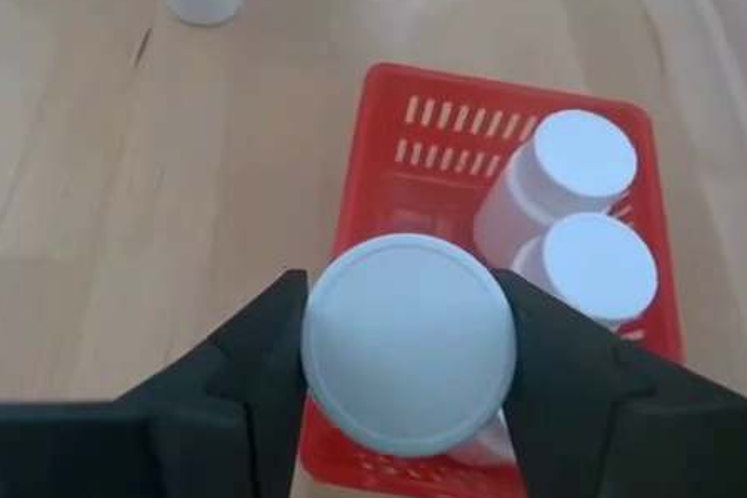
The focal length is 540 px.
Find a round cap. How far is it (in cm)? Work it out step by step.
Position in the image: (409, 320)
Endpoints: (409, 235), (409, 455)
Span in the image = 455 - 235 = 220 px
Actual span ≈ 3.4 cm
Distance from the camera = focal length × actual span / span in the image = 540 × 3.4 / 220 = 8.3 cm
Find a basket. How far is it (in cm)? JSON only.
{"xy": [442, 129], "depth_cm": 23.2}
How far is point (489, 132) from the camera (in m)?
0.232
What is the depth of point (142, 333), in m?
0.208
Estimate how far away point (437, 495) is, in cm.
14.1
